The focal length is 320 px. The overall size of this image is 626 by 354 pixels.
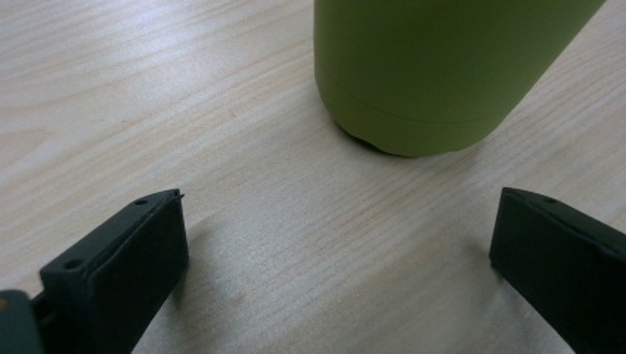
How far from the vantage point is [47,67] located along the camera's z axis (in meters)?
0.133

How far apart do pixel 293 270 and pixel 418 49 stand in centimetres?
6.8

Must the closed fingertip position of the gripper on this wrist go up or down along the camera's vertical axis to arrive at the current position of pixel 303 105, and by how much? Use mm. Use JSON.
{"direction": "up", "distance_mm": 35}

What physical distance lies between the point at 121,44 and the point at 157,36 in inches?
0.60

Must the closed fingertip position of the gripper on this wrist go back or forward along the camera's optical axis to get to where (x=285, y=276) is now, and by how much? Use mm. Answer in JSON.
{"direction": "back", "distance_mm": 18}

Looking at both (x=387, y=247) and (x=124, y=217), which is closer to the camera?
(x=124, y=217)

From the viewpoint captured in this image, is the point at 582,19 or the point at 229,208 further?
the point at 229,208

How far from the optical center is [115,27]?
0.145 meters

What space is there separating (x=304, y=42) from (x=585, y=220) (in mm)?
119

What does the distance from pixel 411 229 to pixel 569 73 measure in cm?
10.3

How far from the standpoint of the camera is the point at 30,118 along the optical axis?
121mm

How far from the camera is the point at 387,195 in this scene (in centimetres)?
10.8

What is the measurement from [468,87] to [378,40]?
2.5 centimetres

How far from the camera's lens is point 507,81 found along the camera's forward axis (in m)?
0.077

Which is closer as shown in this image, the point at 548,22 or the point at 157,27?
the point at 548,22

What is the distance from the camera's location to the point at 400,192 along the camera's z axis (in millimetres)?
108

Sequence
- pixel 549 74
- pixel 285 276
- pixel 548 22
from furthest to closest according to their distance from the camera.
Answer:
1. pixel 549 74
2. pixel 285 276
3. pixel 548 22

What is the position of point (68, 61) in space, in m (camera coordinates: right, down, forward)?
(-0.104, -0.049, 0.135)

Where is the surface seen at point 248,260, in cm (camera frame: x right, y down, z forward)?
(-2.0, 2.5, 9.7)

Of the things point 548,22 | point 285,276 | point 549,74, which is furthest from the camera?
point 549,74

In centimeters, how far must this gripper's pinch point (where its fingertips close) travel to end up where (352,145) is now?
2.0

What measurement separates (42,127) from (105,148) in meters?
0.028

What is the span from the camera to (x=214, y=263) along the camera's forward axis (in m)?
0.097

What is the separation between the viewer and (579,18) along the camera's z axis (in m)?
0.066

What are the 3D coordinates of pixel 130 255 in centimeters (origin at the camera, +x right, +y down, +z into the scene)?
(-3.5, 1.5, 6.1)

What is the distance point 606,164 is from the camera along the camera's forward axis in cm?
11.4

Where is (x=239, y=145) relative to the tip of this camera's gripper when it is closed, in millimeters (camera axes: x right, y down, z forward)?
(-36, -19, 3)
